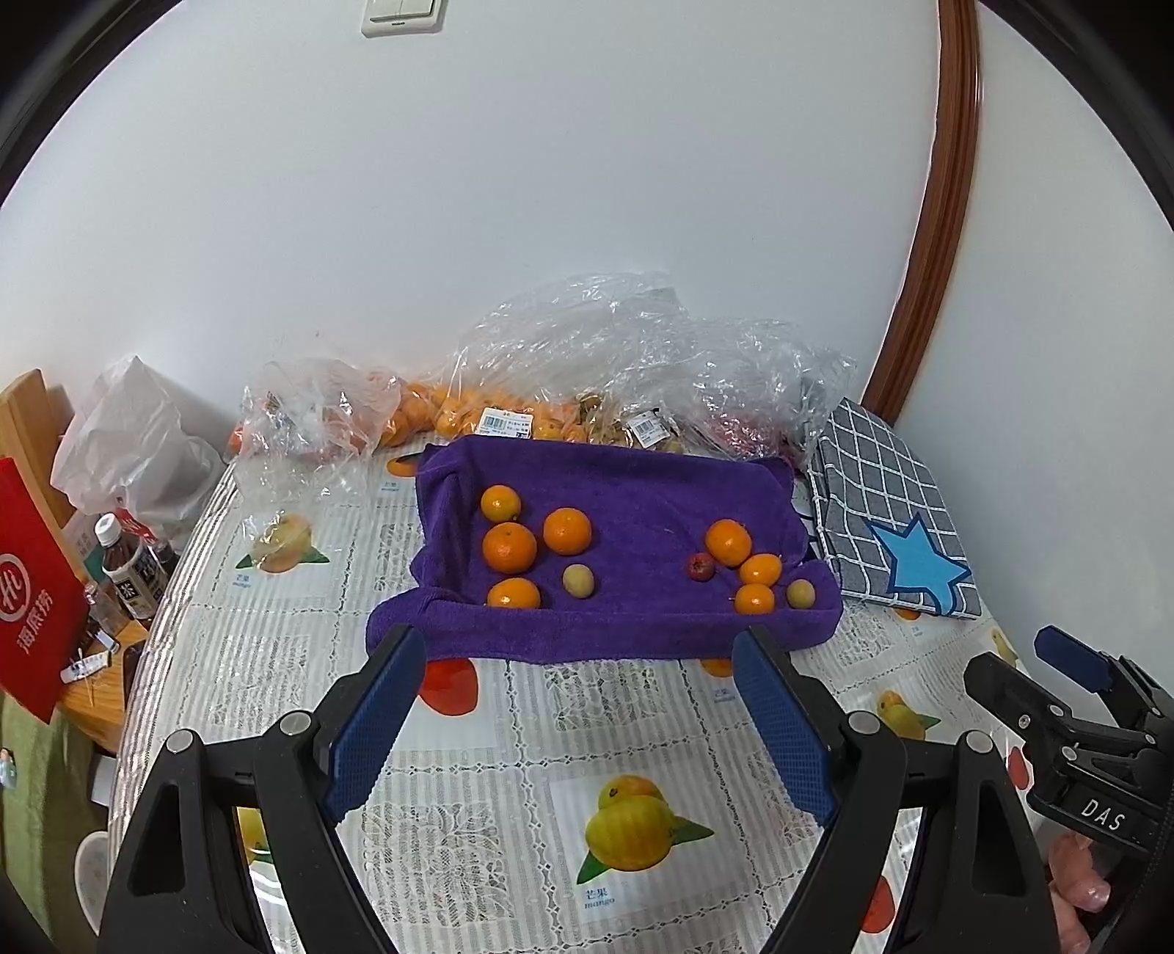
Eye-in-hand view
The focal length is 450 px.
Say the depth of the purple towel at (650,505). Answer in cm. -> 43.7 cm
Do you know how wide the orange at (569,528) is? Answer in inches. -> 1.6 in
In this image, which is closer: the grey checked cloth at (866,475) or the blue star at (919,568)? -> the blue star
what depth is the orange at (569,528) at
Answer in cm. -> 36.4 cm
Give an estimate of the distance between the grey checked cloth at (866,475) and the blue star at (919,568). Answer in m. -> 0.142 m
